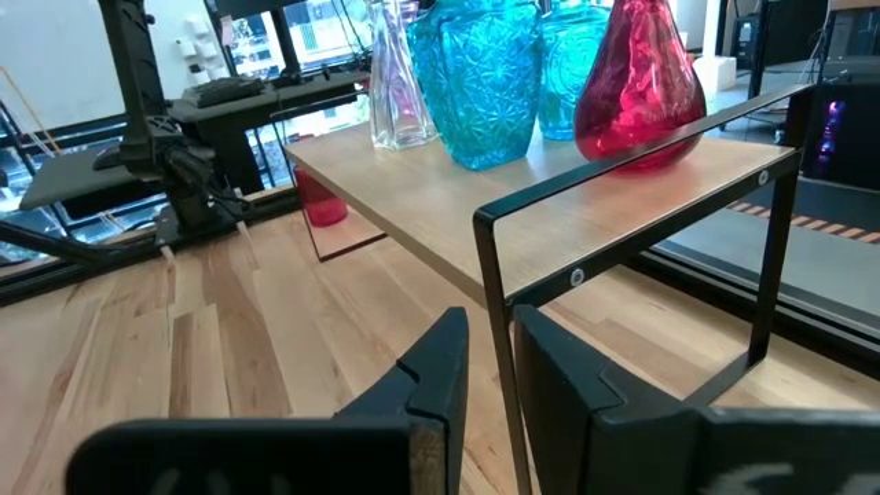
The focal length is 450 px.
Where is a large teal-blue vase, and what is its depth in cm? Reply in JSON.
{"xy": [475, 36], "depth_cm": 25.5}
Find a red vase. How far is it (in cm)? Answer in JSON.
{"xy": [642, 98], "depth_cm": 22.7}
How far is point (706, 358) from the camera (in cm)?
31.3
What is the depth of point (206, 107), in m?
1.008
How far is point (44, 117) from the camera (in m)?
2.543
